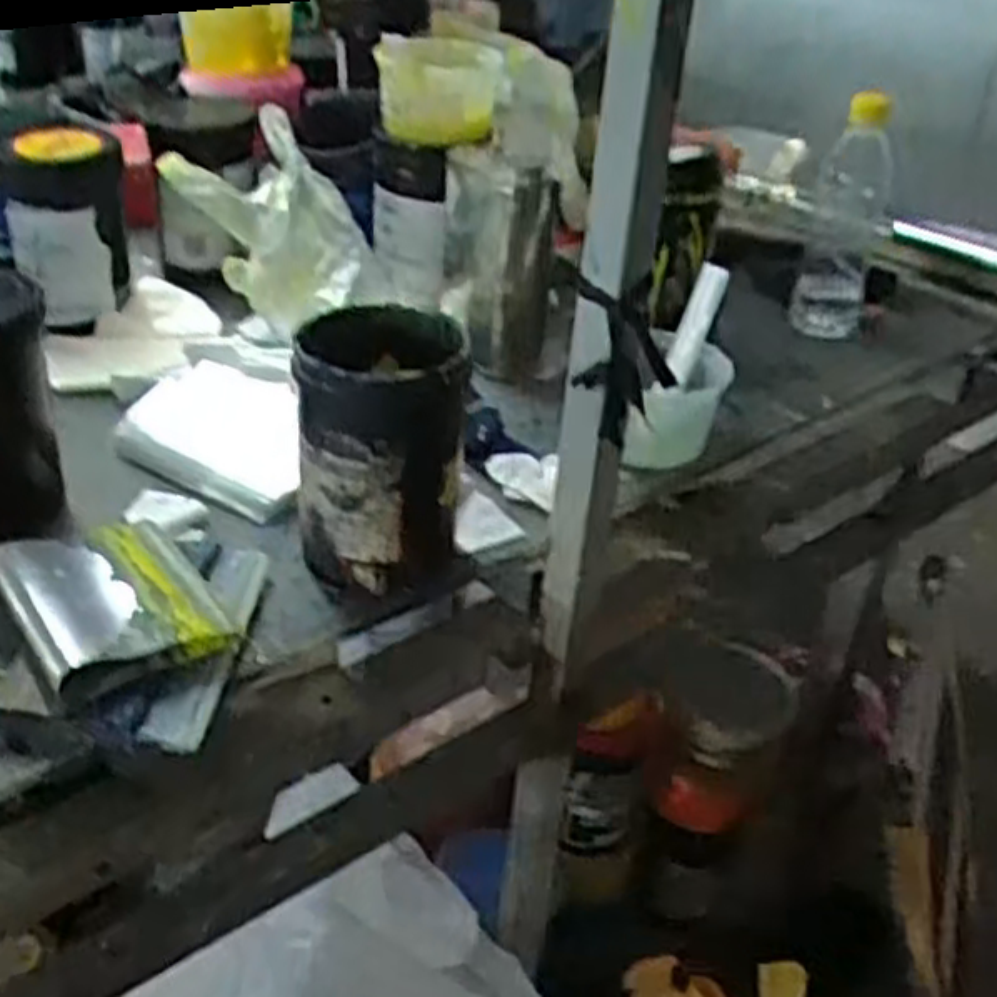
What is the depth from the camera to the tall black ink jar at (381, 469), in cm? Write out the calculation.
Opposite edges: (377, 304), (392, 595)
Physical size across the view ≈ 18.0 cm
Size in pixels = √((392 - 377)² + (595 - 304)²) = 291 px
Focal length ≈ 1150 px
Distance = focal length × physical size / size in pixels = 1150 × 18.0 / 291 = 71.1 cm
